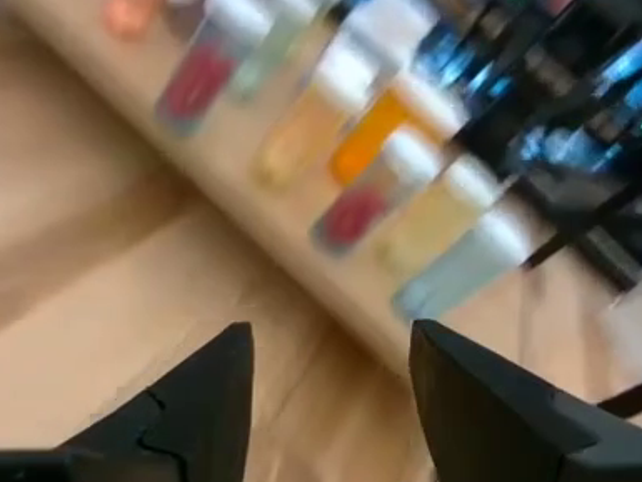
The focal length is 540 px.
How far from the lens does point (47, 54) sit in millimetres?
275

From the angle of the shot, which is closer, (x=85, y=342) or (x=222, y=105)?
(x=85, y=342)

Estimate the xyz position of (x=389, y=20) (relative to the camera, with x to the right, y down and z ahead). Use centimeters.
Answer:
(4.0, -13.2, 33.0)

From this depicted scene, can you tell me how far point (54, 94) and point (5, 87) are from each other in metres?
0.02

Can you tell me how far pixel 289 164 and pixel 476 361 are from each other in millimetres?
186

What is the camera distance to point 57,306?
190 millimetres

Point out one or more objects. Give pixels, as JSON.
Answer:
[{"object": "bottles", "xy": [377, 145]}]

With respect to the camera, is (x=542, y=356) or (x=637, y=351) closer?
(x=542, y=356)

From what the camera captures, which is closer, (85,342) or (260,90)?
(85,342)

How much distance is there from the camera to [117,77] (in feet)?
0.78

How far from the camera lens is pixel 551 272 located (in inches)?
22.52

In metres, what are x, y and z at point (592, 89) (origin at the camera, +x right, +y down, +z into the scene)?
(0.260, -0.145, 0.538)

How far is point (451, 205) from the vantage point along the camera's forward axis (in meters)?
0.26

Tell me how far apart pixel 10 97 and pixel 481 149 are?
582 millimetres

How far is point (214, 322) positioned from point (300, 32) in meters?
0.16

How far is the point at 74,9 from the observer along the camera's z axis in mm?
243

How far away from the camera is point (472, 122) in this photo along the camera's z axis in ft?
2.25

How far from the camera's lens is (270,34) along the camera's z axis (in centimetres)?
28.6
